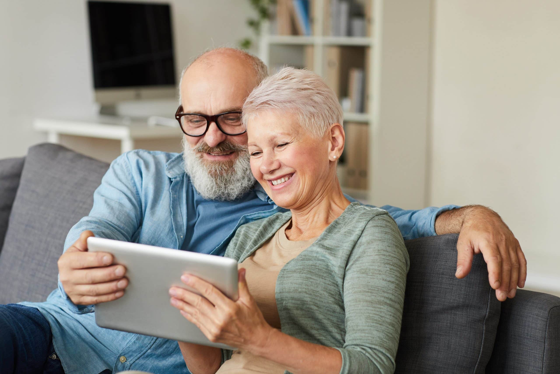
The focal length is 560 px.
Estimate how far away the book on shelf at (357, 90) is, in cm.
347.3
